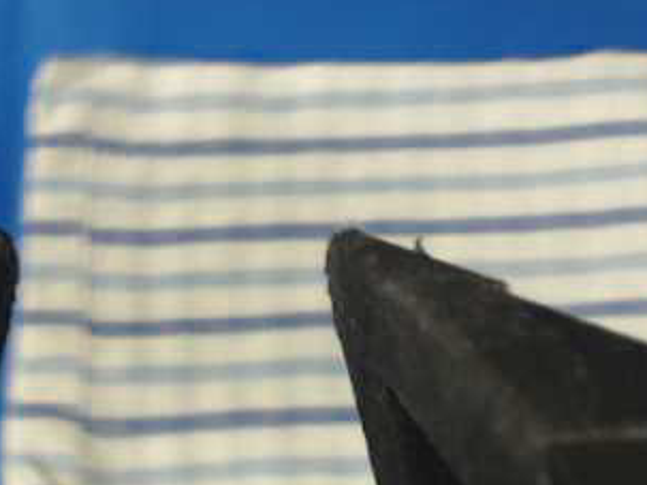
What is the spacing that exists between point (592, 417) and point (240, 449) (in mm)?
280

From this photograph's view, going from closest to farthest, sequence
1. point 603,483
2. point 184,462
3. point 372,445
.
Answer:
point 603,483, point 372,445, point 184,462

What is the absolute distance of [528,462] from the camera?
0.091m

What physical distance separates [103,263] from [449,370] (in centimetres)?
29.0

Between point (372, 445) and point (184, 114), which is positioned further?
point (184, 114)

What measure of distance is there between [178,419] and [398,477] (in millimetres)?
246

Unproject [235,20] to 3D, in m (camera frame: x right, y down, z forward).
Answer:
(-0.027, -0.070, 0.434)

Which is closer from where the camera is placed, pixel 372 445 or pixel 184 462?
pixel 372 445

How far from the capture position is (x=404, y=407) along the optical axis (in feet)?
0.421

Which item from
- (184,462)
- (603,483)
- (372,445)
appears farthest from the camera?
(184,462)

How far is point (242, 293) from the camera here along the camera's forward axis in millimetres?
389

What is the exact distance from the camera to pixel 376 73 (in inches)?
16.51

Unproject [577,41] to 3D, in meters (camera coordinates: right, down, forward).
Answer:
(0.078, -0.062, 0.434)

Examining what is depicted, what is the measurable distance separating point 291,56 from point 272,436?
12.3 cm

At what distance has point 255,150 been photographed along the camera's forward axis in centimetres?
40.8

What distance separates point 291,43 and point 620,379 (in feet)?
1.109

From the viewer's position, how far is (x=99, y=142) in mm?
404

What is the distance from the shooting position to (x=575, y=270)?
1.295ft

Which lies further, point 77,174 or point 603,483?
point 77,174

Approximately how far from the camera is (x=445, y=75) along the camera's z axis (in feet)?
1.377

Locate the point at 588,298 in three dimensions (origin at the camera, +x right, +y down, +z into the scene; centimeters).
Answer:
(7.2, 1.5, 39.1)

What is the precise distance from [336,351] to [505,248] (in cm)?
5.7

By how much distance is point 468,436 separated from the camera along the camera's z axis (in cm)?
10.4
